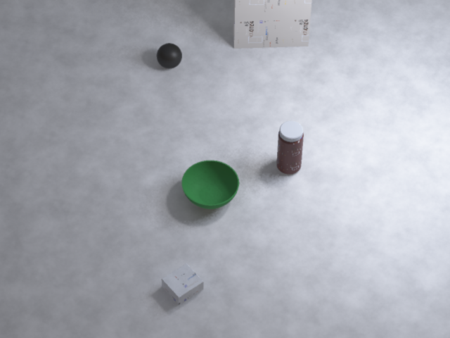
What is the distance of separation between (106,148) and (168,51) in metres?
0.317

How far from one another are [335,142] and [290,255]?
370 millimetres

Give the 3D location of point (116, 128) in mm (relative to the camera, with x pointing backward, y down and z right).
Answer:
(-3830, -102, -274)

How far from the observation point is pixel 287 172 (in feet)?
12.243

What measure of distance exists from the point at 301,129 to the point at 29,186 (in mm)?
681

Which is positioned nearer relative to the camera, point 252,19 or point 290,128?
point 290,128

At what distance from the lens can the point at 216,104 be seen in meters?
3.883

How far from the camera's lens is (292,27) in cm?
395.3

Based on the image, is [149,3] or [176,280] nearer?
[176,280]

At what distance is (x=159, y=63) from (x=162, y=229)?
0.514 meters

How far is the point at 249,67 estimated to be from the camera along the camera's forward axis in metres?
3.965

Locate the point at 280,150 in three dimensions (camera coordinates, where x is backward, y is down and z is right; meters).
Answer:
(-3.683, -0.045, 0.134)

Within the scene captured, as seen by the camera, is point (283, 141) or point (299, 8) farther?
point (299, 8)

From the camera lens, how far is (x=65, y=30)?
4.041 m

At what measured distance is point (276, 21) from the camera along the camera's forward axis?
154.87 inches

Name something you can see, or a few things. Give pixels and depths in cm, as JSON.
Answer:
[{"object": "jar", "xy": [290, 147], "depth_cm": 365.5}]

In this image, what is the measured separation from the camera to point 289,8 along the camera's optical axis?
3.900m

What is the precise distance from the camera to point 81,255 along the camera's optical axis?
3.583 m
